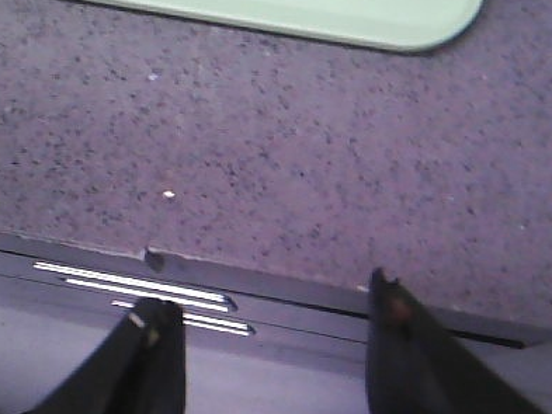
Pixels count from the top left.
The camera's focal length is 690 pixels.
Hey, which is nearer the camera, the spot at pixel (448, 129) or the spot at pixel (108, 347)?
The spot at pixel (108, 347).
Hey, which is nearer the camera, the spot at pixel (315, 374) or the spot at pixel (379, 105)?
The spot at pixel (379, 105).
Hey, which is nearer the camera, the spot at pixel (285, 207) or the spot at pixel (264, 395)?
The spot at pixel (285, 207).
Camera-to-spot at pixel (259, 267) range?
Roughly 30.2 cm.
how far away is the spot at pixel (315, 374) from the spot at pixel (285, 207)
Roughly 74.5 cm.
Tell me the distance between the spot at pixel (448, 129) and the spot at pixel (108, 347).
Roughly 24.7 cm.
Give an estimate of the distance between the spot at pixel (259, 267) and the spot at pixel (264, 395).
Roughly 74.8 cm.
